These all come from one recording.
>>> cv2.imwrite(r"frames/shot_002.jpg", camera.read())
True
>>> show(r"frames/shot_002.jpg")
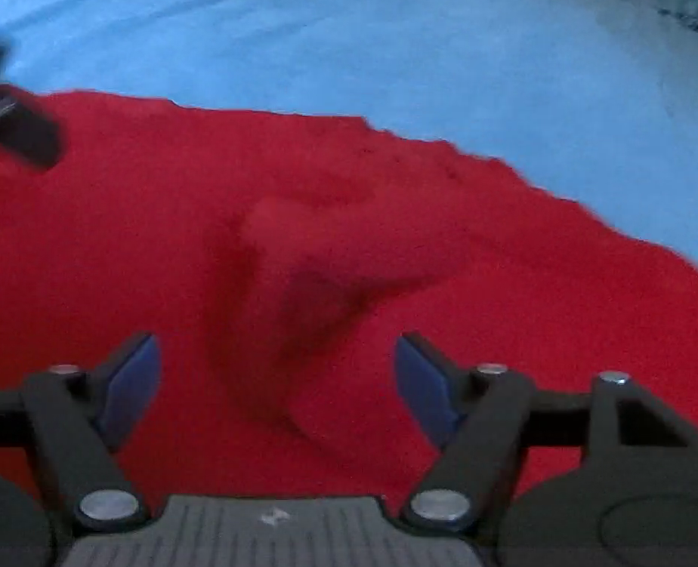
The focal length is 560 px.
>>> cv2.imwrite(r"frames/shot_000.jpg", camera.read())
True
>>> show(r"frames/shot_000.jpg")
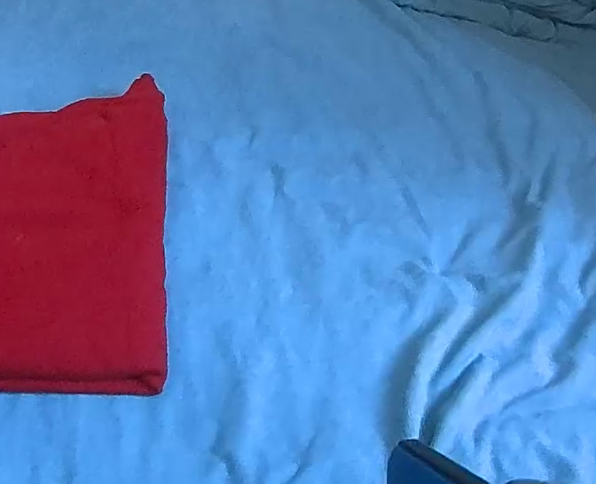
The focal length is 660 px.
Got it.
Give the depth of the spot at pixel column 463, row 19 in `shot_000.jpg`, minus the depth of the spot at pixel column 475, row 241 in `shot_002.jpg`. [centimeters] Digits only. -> 57.8
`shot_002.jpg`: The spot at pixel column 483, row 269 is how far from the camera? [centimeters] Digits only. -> 27.6
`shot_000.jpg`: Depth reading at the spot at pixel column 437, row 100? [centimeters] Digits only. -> 70.5
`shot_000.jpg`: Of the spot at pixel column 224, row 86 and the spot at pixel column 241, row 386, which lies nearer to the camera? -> spot at pixel column 241, row 386
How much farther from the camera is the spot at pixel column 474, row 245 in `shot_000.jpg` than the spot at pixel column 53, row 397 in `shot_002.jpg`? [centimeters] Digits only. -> 45.6
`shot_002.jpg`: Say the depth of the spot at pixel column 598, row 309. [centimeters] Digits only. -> 26.4
